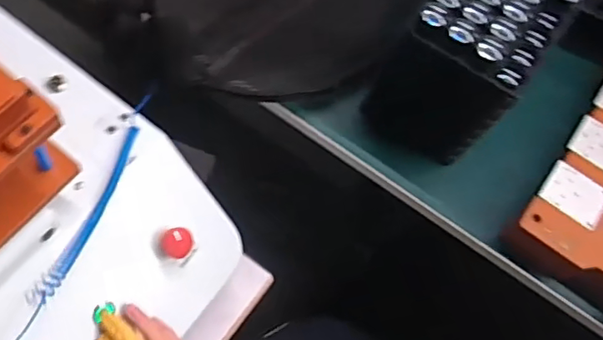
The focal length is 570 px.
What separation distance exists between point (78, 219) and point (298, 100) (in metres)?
0.225

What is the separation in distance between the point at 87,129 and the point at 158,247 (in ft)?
0.430

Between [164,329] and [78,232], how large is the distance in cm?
12.0

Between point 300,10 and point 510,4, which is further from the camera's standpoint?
point 300,10

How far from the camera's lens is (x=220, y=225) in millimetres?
578

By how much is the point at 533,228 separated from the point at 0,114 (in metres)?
0.419

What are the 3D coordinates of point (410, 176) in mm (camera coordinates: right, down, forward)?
(100, 5, 561)

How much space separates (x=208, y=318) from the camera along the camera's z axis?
68.0 centimetres

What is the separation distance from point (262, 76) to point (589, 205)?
0.298 meters

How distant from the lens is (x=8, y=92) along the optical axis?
1.096ft

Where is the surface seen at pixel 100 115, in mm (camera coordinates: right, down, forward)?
(-192, -52, 521)

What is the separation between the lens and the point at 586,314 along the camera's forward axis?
522 millimetres

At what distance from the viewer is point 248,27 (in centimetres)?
56.1

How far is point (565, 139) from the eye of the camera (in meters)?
0.535

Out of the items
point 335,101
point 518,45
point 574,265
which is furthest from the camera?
point 335,101

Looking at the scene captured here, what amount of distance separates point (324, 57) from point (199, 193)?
18.1cm

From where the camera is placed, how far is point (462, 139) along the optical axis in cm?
51.6

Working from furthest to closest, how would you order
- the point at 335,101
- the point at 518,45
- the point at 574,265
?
the point at 335,101, the point at 574,265, the point at 518,45

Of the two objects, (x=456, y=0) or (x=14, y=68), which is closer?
(x=456, y=0)

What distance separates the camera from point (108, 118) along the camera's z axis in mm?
521

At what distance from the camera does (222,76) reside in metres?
0.530

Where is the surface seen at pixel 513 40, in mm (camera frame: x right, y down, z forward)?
(153, -96, 443)

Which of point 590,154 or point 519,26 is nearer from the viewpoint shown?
point 519,26
